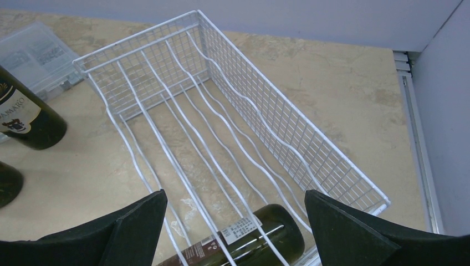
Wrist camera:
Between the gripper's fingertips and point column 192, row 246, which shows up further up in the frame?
The gripper's fingertips.
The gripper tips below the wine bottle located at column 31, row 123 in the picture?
Yes.
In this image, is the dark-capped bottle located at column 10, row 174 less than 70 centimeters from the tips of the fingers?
Yes.
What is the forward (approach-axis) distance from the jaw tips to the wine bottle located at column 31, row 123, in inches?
8.5 inches.
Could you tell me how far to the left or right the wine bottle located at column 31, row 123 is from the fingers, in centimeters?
Left: 32.6 centimeters.
